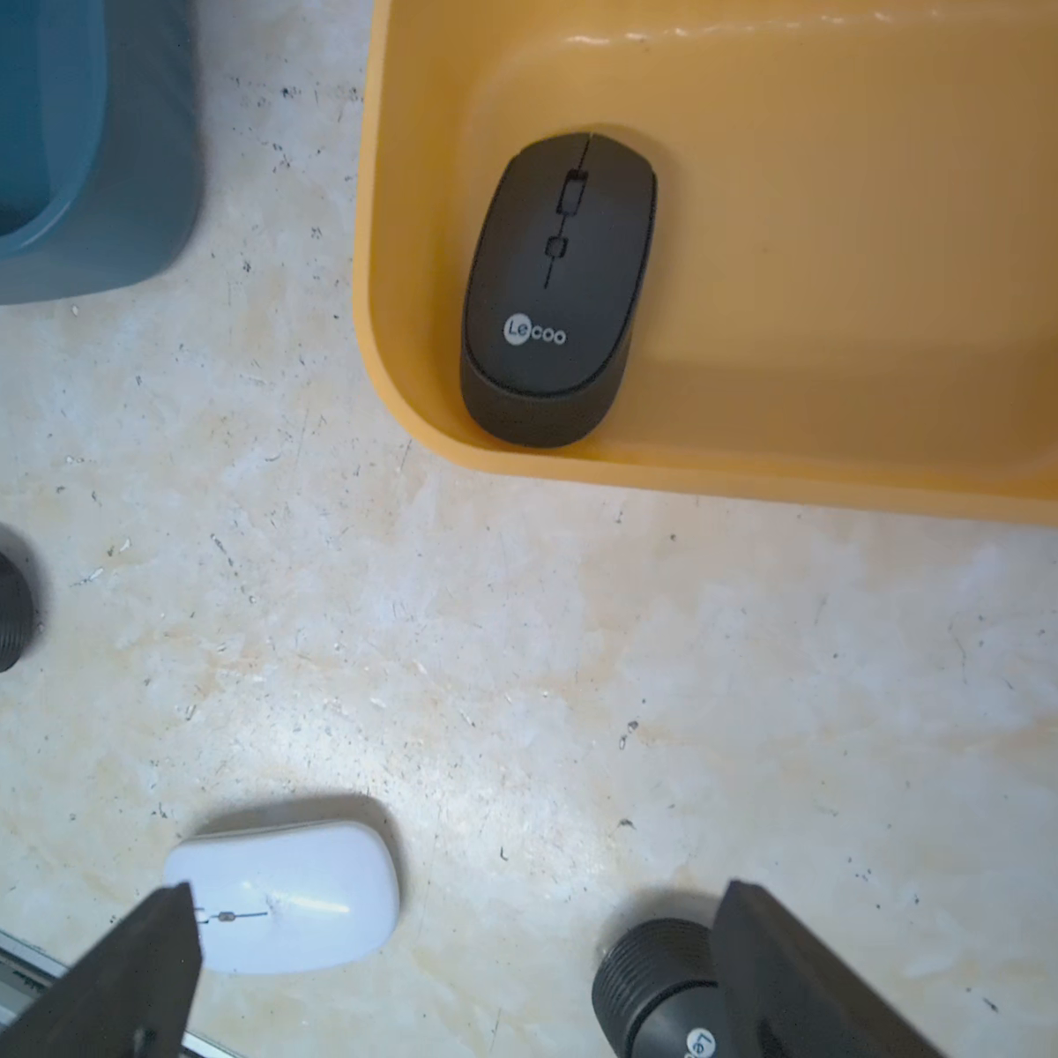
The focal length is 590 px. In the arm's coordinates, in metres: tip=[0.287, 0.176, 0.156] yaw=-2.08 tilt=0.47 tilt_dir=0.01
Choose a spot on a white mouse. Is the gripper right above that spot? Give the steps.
White mouse: at (299, 901)
Where the gripper would land: (553, 669)
Gap right in the image ≈ -0.099 m
Gap up in the image ≈ -0.090 m
Image right, in the arm's axes = (cos(yaw), sin(yaw)) = (cos(-2.08), sin(-2.08)) = (-0.487, -0.873)
Image up, in the arm's axes = (-sin(yaw), cos(yaw)) = (0.873, -0.487)
Move = gap right * image right + gap up * image up = -0.099 * (-0.487, -0.873) + (-0.090) * (0.873, -0.487) = (-0.030, 0.130) m
Target = tip + move = (0.287, 0.176) + (-0.030, 0.130) = (0.257, 0.306) m
Distance to move = sqrt((-0.030)^2 + 0.130^2) = 0.133 m
Lined up (within 0.02 m)? 0.133 >= 0.02, so no
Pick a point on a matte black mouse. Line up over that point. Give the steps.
Matte black mouse: at (569, 222)
Where the gripper would land: (553, 669)
Gap right in the image ≈ 0.006 m
Gap up in the image ≈ 0.142 m
Image right, in the arm's axes = (cos(yaw), sin(yaw)) = (cos(-2.08), sin(-2.08)) = (-0.487, -0.873)
Image up, in the arm's axes = (-sin(yaw), cos(yaw)) = (0.873, -0.487)
Move = gap right * image right + gap up * image up = 0.006 * (-0.487, -0.873) + 0.142 * (0.873, -0.487) = (0.121, -0.074) m
Target = tip + move = (0.287, 0.176) + (0.121, -0.074) = (0.408, 0.102) m
Distance to move = sqrt(0.121^2 + (-0.074)^2) = 0.142 m
Lined up before the move (within 0.02 m)? 0.142 >= 0.02, so no
